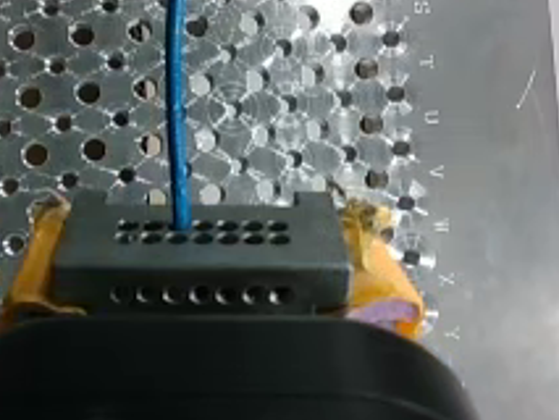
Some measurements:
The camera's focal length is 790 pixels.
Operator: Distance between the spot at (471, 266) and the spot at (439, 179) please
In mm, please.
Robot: 36
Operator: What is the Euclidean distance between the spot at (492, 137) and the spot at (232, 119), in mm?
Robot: 100
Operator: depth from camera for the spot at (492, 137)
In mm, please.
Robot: 309
